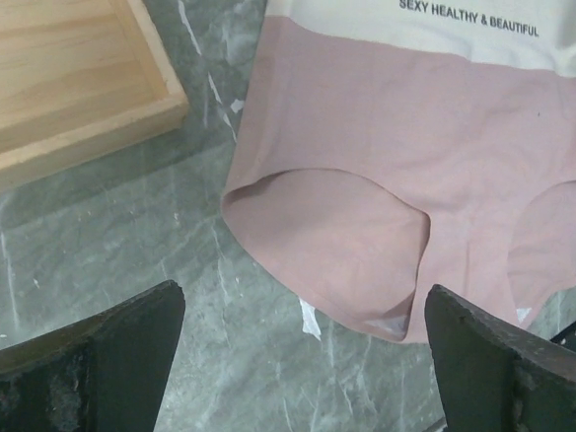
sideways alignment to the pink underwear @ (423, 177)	Right 7.8 centimeters
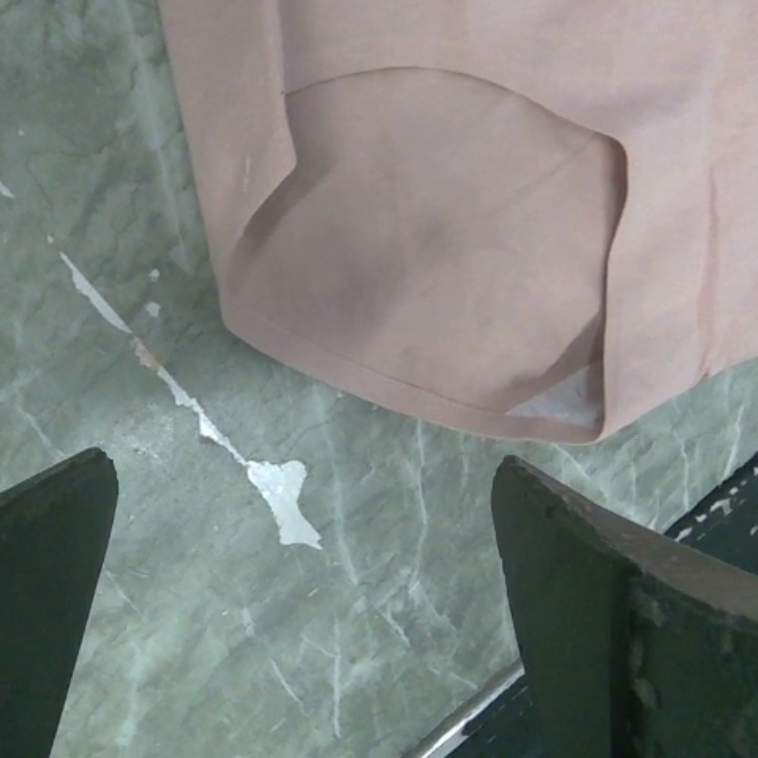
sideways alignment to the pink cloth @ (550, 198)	Right 7.1 centimeters
